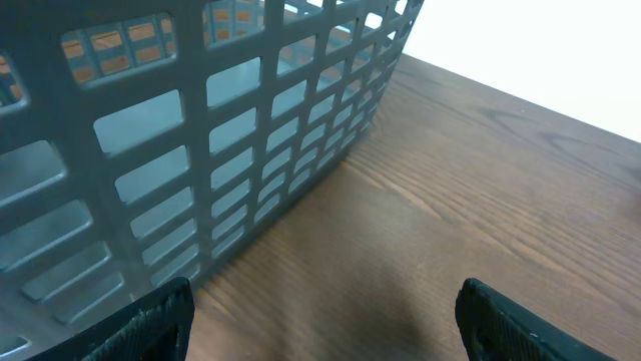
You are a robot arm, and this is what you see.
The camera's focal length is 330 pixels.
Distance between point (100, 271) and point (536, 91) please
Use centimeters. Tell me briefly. My estimate is 61.8 centimeters.
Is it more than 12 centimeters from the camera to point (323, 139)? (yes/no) Yes.
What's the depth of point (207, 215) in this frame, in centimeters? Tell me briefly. Somewhere near 15.8 centimeters.
